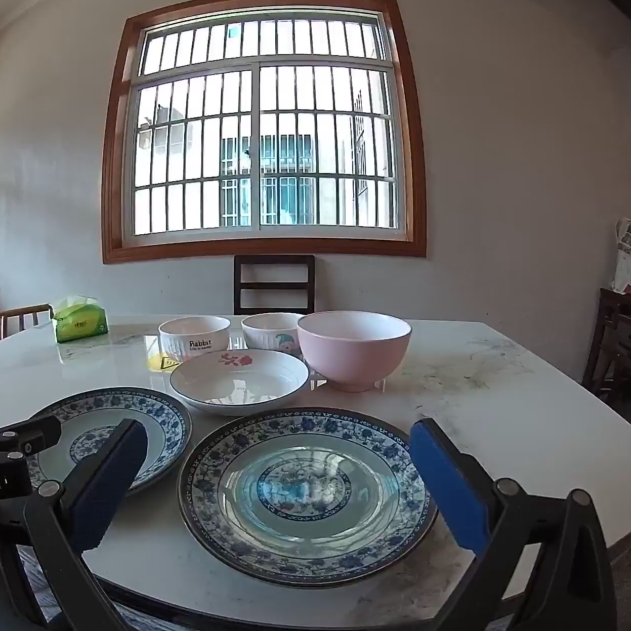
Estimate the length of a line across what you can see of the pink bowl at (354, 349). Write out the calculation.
Real span: about 12.6 cm
Opposite edges: (301, 349), (405, 353)
Span in the image = sqrt((405 - 301)^2 + (353 - 349)^2) = 104 px
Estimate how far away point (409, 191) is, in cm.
119.2
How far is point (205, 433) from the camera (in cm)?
29.5
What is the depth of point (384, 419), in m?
0.31
